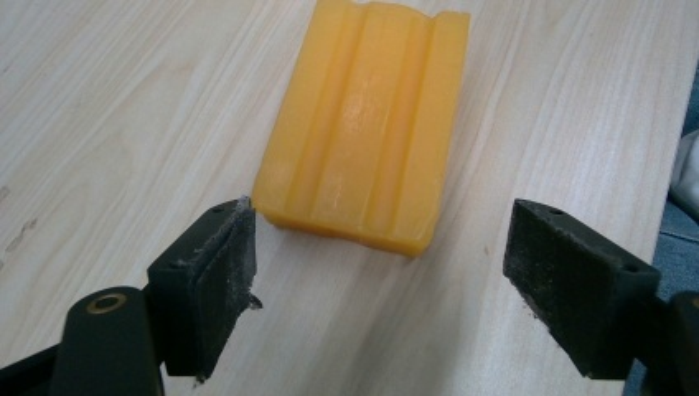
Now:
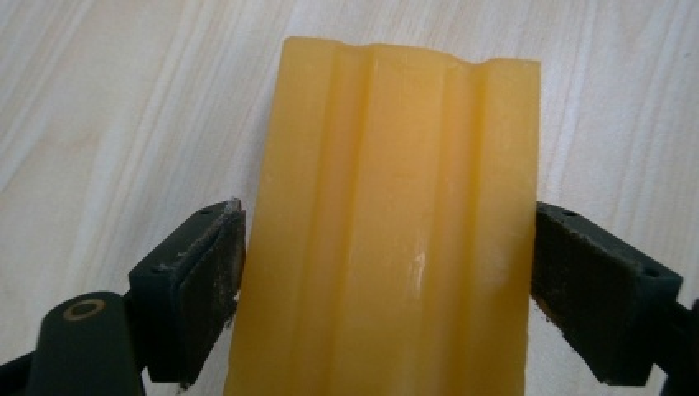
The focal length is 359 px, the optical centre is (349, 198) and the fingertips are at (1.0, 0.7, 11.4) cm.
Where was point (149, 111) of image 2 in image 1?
[227, 53]
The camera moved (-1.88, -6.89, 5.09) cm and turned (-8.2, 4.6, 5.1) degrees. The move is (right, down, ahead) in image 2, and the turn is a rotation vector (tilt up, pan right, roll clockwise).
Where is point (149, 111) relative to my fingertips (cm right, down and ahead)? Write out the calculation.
In image 1: (227, 53)
Lens distortion: small
Corrected for the turn = (227, 53) rotated by (8.2, -4.6, -5.1) degrees = (167, -3)
Disparity in y = -3 − 111 = -114 px
Pixels from centre = -3 − 198 = -201 px
Depth = (focal length × move down − pixels from centre × move ahead) / disparity = (359 × (-6.89) − (-201) × 5.09) / (-114) = (-2473.51 − (-1023.09)) / (-114) = -1450.42 / (-114) = 12.7 cm
Right of the camera = (x − centre x) × depth / focal length = (149 − 349) × 12.7 / 359 = -7.1 cm
Down from the camera = (y − centre y) × depth / focal length = (111 − 198) × 12.7 / 359 = -3.1 cm
Offset = (right, down, depth) − fingertips = (-7.1, -3.1, 12.7) − (1.0, 0.7, 11.4) = (-8.1, -3.8, 1.3) cm
Would closing now pinch that exact spot? no
